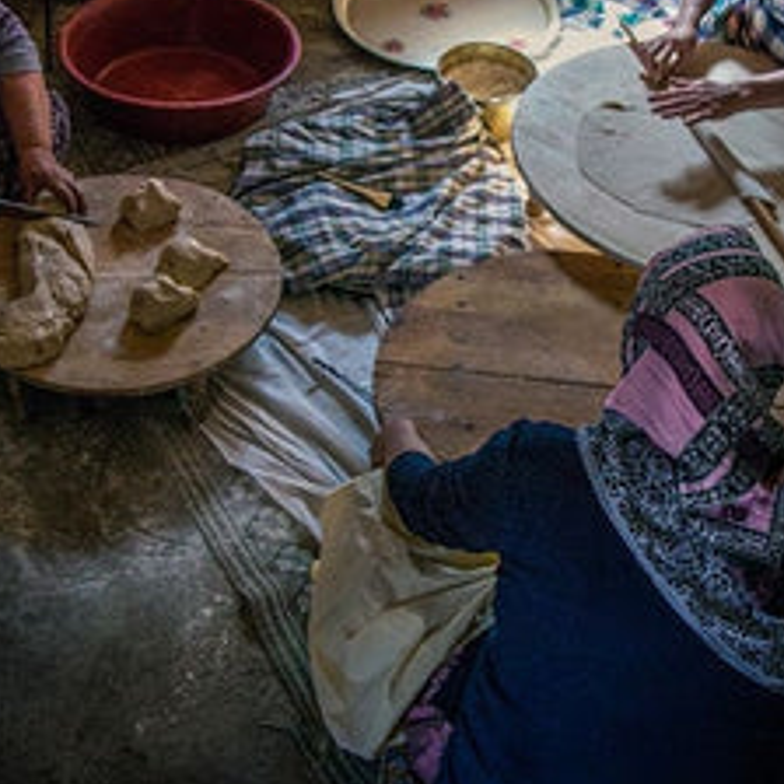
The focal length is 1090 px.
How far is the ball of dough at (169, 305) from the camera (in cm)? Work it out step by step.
Edge pixels: (128, 306), (199, 306)
Actual span ≈ 18.4 cm
Apparent span = 199 - 128 = 71 px
Distance from the camera = focal length · actual span / apparent span = 1090 · 18.4 / 71 = 282.5 cm
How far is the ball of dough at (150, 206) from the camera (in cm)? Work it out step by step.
Edge pixels: (119, 206), (181, 206)
Actual span ≈ 17.3 cm
Apparent span = 181 - 119 = 62 px
Distance from the camera = focal length · actual span / apparent span = 1090 · 17.3 / 62 = 304.1 cm
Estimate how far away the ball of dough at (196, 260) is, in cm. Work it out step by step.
Edge pixels: (164, 244), (221, 275)
Actual span ≈ 17.4 cm
Apparent span = √((221 - 164)² + (275 - 244)²) = 65 px
Distance from the camera = focal length · actual span / apparent span = 1090 · 17.4 / 65 = 291.8 cm
